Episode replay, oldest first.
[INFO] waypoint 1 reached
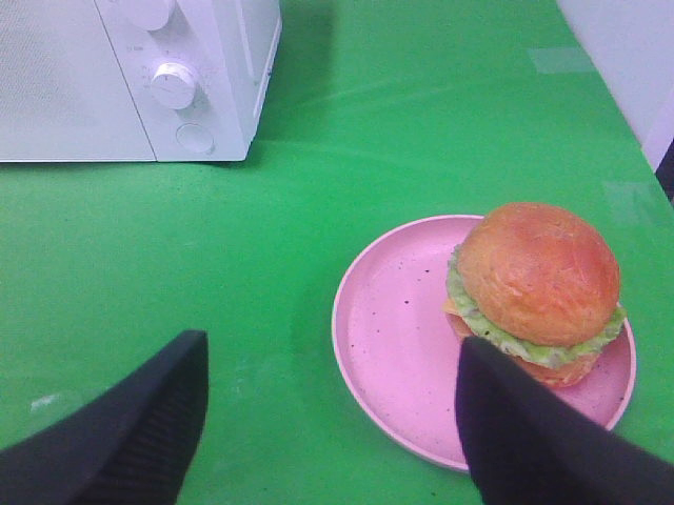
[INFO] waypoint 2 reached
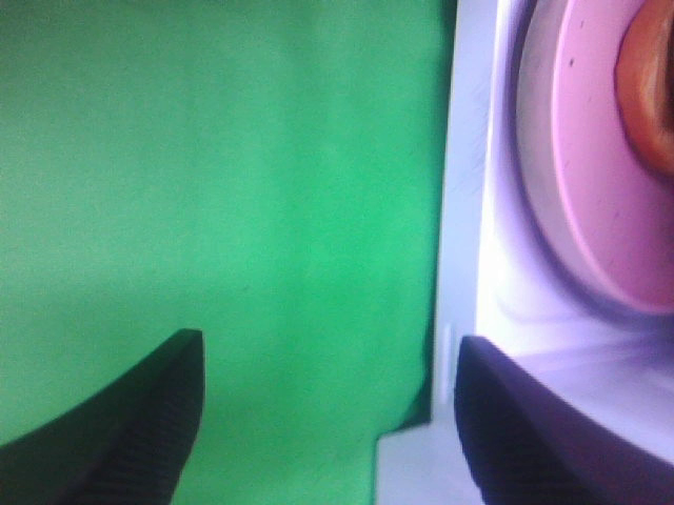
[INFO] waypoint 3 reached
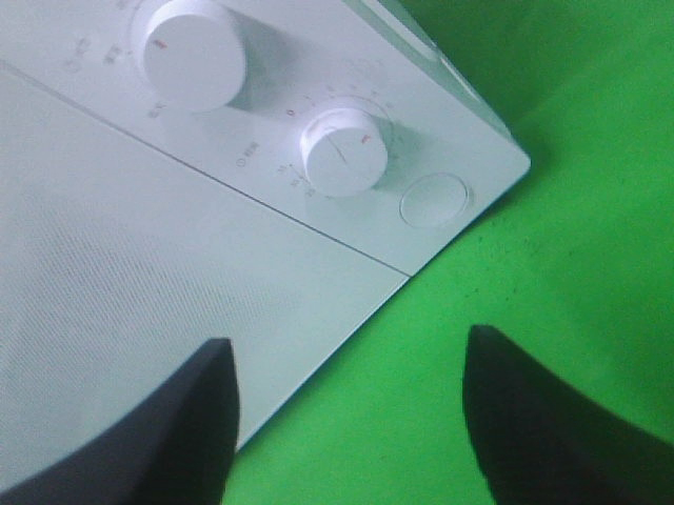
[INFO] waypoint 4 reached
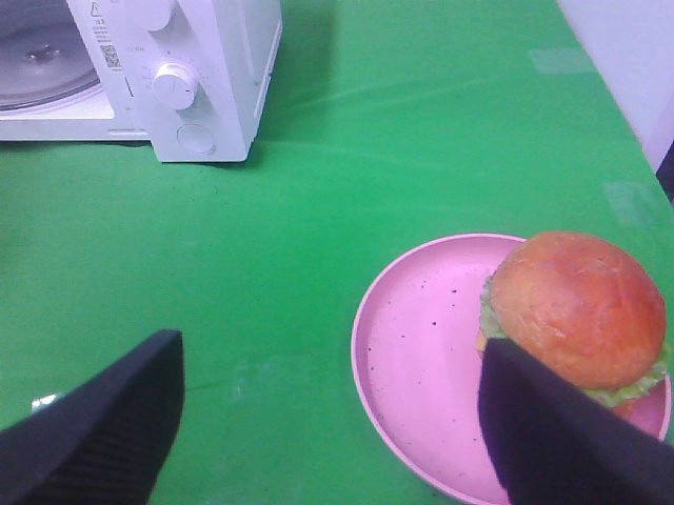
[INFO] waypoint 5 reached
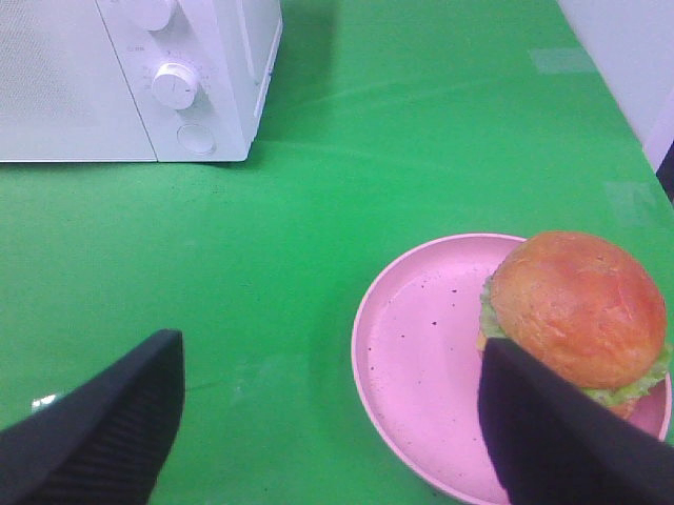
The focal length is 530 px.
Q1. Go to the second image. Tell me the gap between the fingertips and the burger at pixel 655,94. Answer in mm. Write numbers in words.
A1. Two hundred twenty-nine millimetres.

